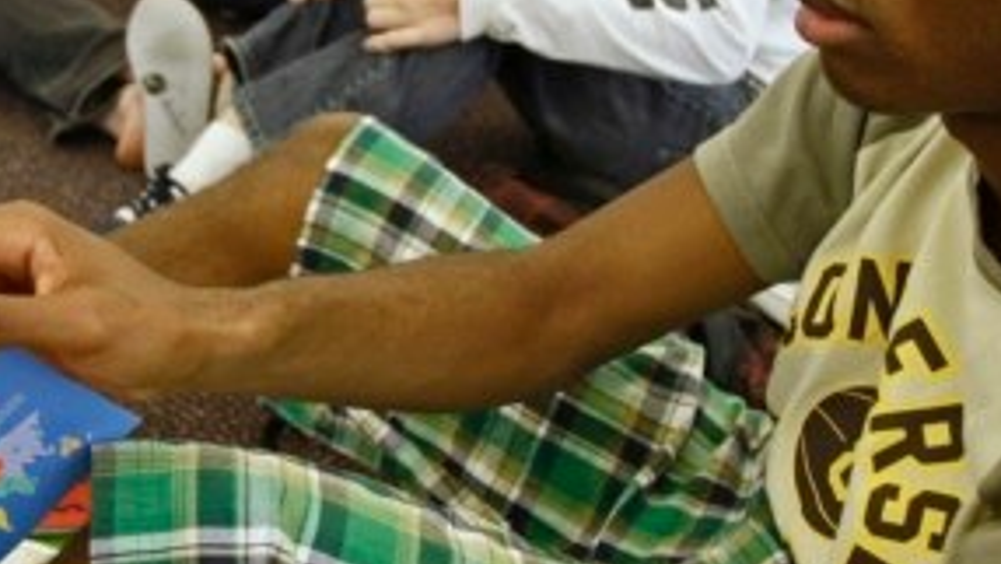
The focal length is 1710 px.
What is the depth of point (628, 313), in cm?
115.3
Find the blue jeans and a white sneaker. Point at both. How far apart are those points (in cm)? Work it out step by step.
Blue jeans: at (453, 75), depth ≈ 176.3 cm
White sneaker: at (169, 75), depth ≈ 196.6 cm
Offset in the image plane ≈ 30.5 cm
Depth offset = 196.6 - 176.3 = 20.3 cm
Straight-line distance = sqrt(offset in the image plane^2 + depth offset^2) = sqrt(30.5^2 + 20.3^2) = 36.6 cm
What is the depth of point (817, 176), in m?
1.131
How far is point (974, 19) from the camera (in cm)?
90.1
